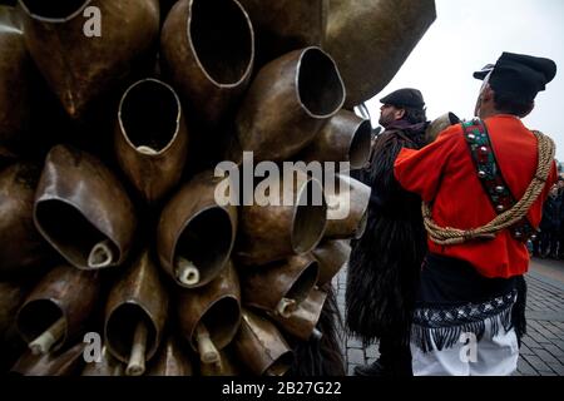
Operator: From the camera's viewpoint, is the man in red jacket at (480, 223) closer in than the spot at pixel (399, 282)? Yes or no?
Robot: yes
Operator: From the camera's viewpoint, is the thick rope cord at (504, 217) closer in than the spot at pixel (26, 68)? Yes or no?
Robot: no
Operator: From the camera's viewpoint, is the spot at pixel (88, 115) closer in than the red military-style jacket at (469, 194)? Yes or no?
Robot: yes
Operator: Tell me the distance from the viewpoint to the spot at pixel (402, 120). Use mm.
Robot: 2684
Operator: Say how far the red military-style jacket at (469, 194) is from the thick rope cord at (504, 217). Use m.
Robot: 0.14
